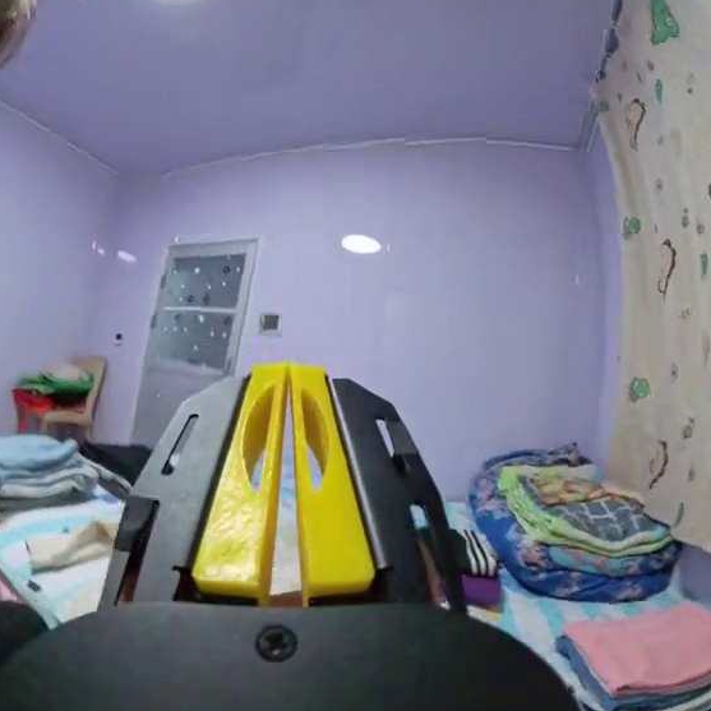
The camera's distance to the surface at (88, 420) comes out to 221 centimeters.
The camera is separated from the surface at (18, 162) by 174 centimeters.
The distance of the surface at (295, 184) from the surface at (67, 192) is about 203 centimeters.
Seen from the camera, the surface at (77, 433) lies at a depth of 218 centimeters.
